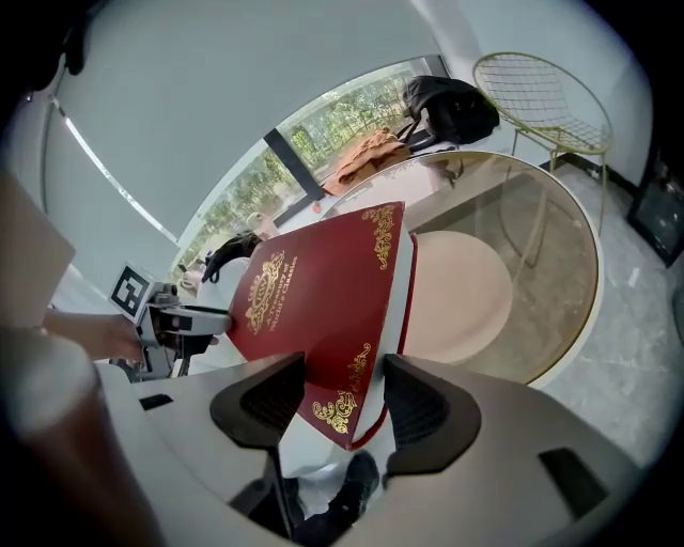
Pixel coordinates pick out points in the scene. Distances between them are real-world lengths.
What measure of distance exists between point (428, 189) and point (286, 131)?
2.207ft

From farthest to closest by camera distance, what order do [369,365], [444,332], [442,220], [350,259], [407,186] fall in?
[442,220], [407,186], [444,332], [350,259], [369,365]

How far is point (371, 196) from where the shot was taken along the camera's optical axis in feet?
1.646

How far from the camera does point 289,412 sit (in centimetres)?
8.1

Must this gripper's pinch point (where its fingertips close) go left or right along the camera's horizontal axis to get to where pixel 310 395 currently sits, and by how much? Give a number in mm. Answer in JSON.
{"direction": "left", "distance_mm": 19}

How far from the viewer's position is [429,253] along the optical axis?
1.696 feet

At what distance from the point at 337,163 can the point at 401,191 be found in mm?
481

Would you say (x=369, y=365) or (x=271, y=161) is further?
(x=271, y=161)

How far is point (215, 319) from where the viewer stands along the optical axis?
18.3cm

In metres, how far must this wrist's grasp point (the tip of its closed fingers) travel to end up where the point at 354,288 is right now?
0.044

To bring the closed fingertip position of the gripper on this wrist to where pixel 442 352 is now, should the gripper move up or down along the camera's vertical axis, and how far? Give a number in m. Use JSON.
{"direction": "down", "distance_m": 0.136}

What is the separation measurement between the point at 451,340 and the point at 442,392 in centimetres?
37.4

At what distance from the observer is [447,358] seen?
31.5 cm

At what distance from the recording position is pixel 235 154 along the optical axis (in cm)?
52.4

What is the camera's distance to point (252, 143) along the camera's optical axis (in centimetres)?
51.5

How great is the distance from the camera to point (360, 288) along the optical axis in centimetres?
10.8

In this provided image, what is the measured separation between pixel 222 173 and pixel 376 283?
881 millimetres

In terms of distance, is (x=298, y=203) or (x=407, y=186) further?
(x=298, y=203)

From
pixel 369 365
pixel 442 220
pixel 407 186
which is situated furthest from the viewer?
pixel 442 220

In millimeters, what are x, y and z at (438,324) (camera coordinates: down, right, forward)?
(134, 246, 383)

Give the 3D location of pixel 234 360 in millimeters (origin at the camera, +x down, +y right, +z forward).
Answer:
(423, -542, 633)

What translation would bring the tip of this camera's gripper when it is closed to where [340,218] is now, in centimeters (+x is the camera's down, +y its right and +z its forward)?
(-10.2, 0.2, 3.2)

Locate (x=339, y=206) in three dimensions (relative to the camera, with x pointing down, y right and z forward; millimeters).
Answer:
(-216, -22, 495)

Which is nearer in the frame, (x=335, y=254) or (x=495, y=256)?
(x=335, y=254)

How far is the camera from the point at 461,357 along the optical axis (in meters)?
0.297

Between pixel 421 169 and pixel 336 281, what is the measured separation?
530 mm

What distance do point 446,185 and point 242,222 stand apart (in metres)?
1.250
